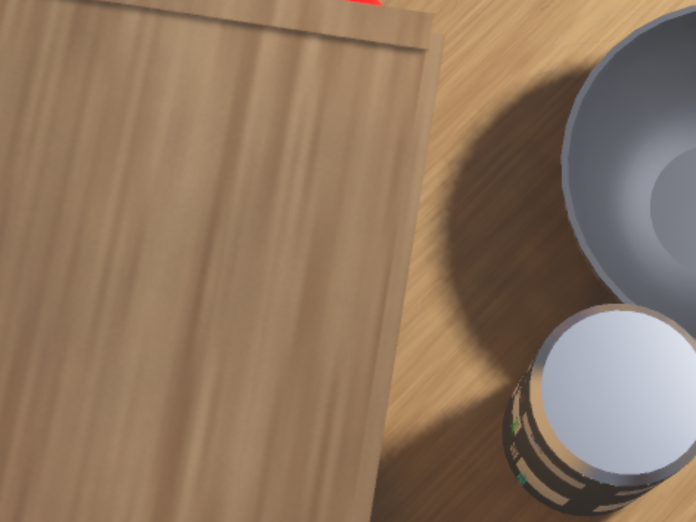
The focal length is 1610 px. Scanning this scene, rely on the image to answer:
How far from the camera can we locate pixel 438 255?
30.40 inches

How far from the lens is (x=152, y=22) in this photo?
14.97 inches

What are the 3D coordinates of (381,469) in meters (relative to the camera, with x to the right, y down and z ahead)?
(0.015, 0.096, 0.744)

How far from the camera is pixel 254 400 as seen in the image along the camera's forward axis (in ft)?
1.169

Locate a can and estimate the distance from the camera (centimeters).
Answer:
[608,410], 64.2 centimeters

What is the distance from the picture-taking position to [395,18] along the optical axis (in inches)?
15.00

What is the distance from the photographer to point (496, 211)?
0.779m

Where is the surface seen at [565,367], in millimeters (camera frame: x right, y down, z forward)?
(87, 43, 646)

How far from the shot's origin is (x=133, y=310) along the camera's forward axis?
1.185 feet

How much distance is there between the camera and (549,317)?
765 millimetres

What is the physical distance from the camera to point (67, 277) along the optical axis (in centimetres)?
36.3
